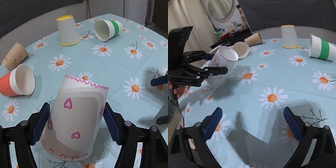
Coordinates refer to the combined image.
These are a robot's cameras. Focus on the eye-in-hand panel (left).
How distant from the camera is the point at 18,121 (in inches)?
6.81

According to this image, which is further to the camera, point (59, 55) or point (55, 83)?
point (59, 55)

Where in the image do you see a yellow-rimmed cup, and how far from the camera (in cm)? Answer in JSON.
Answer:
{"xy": [68, 30], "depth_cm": 27.0}

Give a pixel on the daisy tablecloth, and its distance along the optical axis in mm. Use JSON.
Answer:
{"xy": [107, 61], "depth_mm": 249}

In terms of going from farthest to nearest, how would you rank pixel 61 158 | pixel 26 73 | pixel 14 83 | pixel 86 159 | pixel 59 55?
pixel 59 55 > pixel 26 73 > pixel 14 83 > pixel 86 159 > pixel 61 158

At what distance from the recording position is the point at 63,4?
69.2 centimetres

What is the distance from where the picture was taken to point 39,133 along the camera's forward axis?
0.08 metres

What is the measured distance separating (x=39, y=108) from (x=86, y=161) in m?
0.14

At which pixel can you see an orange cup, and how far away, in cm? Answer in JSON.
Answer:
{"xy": [17, 84], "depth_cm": 16.1}

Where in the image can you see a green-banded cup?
[107,29]

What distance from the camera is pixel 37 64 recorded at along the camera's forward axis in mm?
269

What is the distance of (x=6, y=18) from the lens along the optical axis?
0.47 meters

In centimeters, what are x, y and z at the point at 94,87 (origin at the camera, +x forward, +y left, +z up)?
(9.1, -1.0, -0.3)

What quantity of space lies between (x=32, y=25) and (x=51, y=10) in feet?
0.74

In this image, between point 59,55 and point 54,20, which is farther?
point 54,20

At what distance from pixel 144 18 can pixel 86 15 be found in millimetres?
701

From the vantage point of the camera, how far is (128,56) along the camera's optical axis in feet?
0.84

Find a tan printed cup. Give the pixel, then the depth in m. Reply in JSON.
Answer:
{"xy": [15, 57], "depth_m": 0.246}

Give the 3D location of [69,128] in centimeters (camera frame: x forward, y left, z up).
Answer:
(8.6, 1.3, -4.3)

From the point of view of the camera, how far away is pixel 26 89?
0.20 m

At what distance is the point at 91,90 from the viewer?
0.09m

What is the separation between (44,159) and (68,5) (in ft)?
3.58
